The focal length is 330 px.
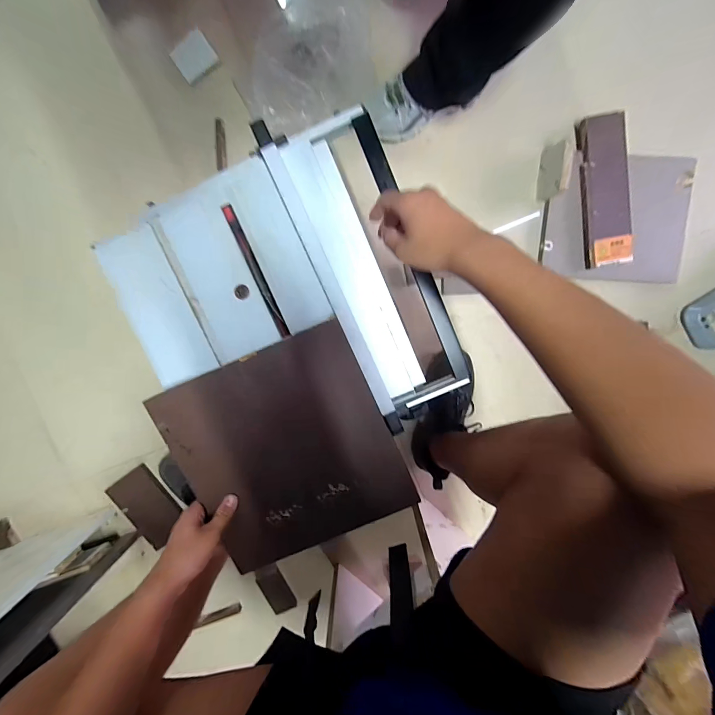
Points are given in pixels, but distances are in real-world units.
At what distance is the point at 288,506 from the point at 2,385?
121.3cm

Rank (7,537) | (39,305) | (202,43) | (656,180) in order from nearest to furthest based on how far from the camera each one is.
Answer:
(202,43)
(656,180)
(7,537)
(39,305)

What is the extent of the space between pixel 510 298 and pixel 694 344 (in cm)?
80.2

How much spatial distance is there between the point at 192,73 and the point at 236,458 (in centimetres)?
78.5

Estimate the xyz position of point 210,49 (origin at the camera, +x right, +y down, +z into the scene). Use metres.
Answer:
(-0.298, -0.626, 0.678)

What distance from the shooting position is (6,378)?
1.096m

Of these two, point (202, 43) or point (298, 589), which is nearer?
point (202, 43)

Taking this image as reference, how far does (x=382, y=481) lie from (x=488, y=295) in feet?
1.003

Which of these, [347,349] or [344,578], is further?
[344,578]

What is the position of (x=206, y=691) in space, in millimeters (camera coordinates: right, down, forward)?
(-202, 447, 447)

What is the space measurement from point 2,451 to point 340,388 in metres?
1.267

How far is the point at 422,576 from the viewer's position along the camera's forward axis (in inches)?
23.56

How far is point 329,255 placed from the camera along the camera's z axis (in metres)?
0.452

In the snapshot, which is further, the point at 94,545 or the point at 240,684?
the point at 94,545

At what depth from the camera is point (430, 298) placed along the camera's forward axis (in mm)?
464

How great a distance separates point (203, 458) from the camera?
488 mm

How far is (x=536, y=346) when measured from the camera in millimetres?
285

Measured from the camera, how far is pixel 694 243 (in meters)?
0.701

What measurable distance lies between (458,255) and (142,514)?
957 mm

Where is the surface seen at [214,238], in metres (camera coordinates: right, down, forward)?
(-0.196, -0.164, 0.458)

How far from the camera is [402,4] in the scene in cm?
67.9

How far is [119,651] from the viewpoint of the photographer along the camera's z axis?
34.7cm

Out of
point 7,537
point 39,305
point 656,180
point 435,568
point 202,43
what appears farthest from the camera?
point 39,305
